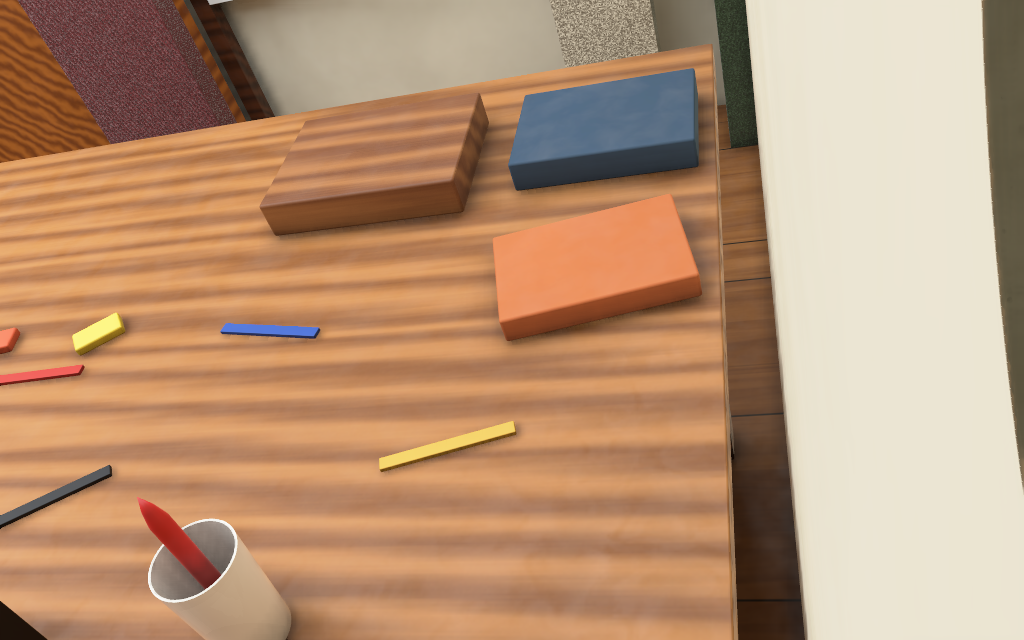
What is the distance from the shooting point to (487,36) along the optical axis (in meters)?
2.51

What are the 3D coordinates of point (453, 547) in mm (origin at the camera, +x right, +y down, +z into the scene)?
(-48, 189, 755)

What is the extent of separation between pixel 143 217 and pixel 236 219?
17.0 cm

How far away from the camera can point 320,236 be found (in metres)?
1.15

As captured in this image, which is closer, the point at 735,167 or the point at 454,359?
the point at 454,359

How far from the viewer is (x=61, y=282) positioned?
1230 millimetres

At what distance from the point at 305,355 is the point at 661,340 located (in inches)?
15.16

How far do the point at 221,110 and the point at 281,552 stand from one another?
2053 mm

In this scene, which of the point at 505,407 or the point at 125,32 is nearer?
the point at 505,407

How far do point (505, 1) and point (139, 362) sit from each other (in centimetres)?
169.4

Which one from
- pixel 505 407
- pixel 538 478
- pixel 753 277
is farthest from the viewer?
pixel 753 277

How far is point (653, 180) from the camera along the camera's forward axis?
105.2cm

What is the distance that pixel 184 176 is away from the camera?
1362 mm

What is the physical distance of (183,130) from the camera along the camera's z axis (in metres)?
2.60

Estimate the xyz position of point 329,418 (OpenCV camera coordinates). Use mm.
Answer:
(-181, 98, 905)

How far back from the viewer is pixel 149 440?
95.1 centimetres

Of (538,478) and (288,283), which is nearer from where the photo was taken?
(538,478)

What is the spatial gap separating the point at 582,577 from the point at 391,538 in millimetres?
174

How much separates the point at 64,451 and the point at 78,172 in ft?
2.16

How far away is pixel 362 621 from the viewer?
727mm

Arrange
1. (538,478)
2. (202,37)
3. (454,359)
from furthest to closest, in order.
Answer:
(202,37) > (454,359) > (538,478)

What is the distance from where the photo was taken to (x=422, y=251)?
1.07 metres

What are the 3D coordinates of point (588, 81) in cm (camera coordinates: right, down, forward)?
(10.5, -32.9, 125.6)
